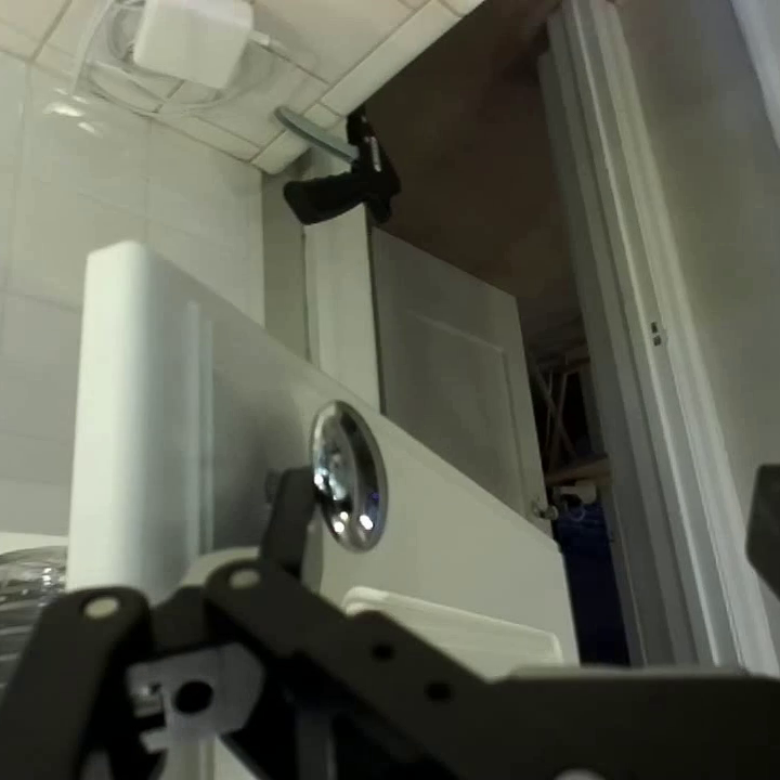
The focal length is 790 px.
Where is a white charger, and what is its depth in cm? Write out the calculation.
Position in the image: (194, 36)
Opposite edges: (133, 44), (245, 44)
Size in pixels = 245 - 133 = 112 px
Real size ~ 8.8 cm
Distance = focal length * real size / size in pixels = 790 * 8.8 / 112 = 62.1 cm
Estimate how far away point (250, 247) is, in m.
0.80
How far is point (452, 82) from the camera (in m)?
2.00
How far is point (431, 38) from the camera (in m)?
0.70
